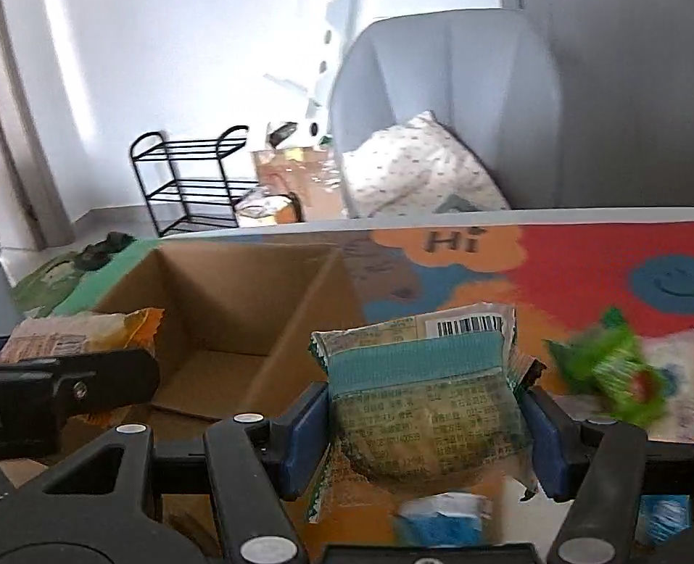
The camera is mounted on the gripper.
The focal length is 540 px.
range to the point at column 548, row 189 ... 0.943 m
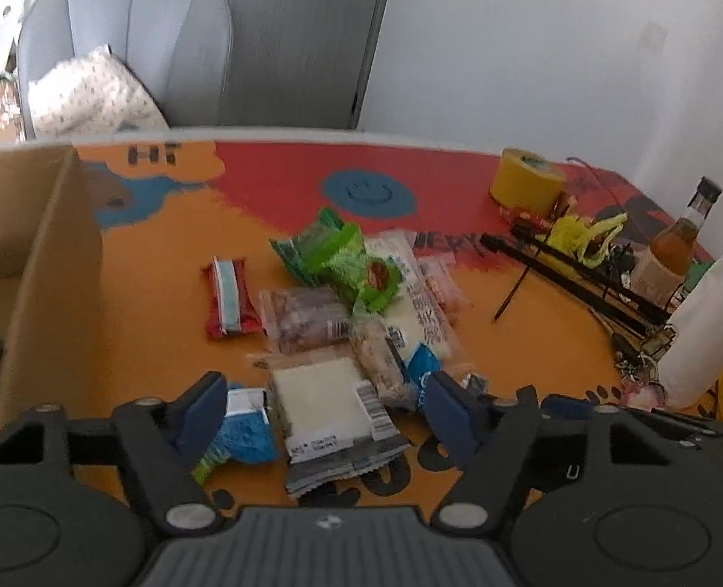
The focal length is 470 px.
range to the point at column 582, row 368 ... 0.335 m
